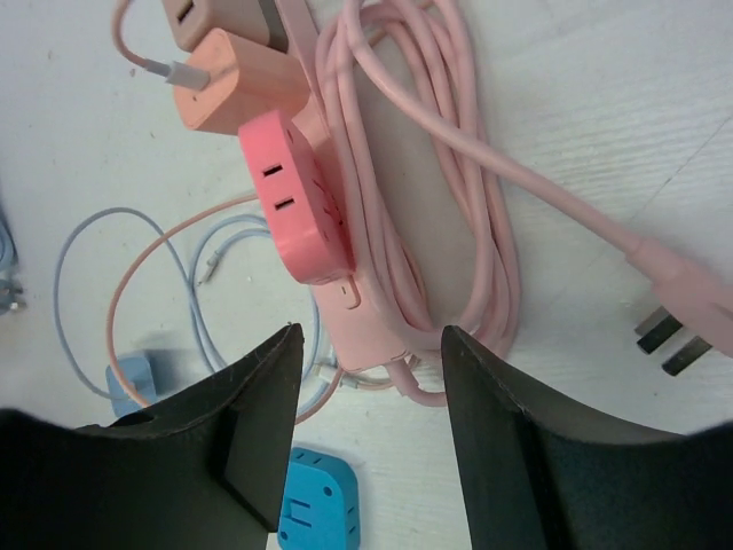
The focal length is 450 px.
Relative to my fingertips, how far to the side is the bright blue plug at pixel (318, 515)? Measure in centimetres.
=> Left 3.2 cm.
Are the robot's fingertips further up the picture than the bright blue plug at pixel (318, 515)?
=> Yes.
